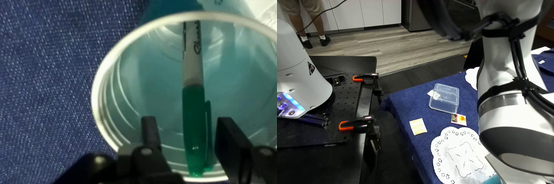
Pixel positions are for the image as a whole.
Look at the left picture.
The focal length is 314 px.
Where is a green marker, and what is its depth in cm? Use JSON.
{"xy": [194, 128], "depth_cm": 17.0}
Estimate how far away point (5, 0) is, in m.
0.249
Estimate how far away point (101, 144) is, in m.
0.325
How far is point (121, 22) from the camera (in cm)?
24.8
